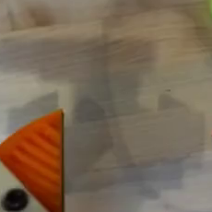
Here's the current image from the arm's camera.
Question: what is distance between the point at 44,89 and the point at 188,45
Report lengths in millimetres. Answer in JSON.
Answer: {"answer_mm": 143}

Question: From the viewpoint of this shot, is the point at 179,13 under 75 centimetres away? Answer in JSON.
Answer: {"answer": true}

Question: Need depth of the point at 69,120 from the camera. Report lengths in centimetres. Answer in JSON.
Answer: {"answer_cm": 31.2}

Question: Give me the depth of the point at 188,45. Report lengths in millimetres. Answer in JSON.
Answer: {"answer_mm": 339}

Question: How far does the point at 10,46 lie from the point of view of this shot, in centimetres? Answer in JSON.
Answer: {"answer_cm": 30.4}

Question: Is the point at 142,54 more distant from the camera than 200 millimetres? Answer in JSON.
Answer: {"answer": true}

